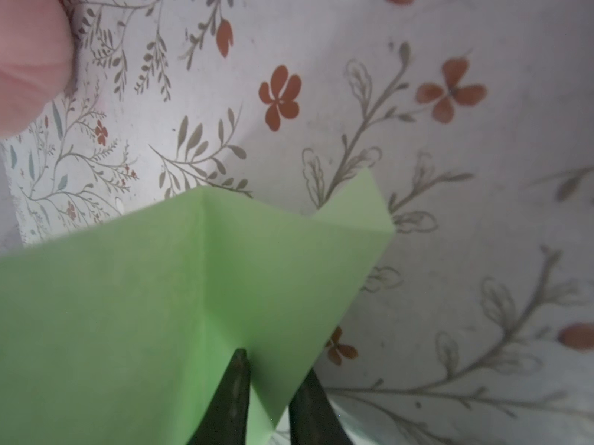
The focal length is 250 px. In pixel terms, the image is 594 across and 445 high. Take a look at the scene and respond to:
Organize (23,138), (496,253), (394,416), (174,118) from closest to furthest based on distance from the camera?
1. (496,253)
2. (394,416)
3. (174,118)
4. (23,138)

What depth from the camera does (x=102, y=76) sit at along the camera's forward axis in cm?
12.5

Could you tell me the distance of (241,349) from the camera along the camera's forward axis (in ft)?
0.294

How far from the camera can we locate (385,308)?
0.077 m

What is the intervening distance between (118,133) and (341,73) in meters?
0.126

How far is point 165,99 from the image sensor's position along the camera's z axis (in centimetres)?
10.5

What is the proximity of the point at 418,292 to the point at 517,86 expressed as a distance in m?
0.048

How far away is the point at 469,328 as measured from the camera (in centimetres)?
6.8

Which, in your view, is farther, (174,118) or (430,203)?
(174,118)

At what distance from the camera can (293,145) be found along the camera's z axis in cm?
8.1

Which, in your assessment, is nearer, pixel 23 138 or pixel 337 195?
pixel 337 195

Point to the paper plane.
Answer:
[152,308]

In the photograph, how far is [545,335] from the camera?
0.062m

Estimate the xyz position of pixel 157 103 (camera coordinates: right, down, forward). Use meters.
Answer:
(-0.064, -0.051, 0.108)

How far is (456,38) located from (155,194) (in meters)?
0.129

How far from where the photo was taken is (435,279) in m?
0.069

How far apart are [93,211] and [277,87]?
16.5 centimetres

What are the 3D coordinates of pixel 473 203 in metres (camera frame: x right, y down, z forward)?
(0.040, -0.004, 0.062)
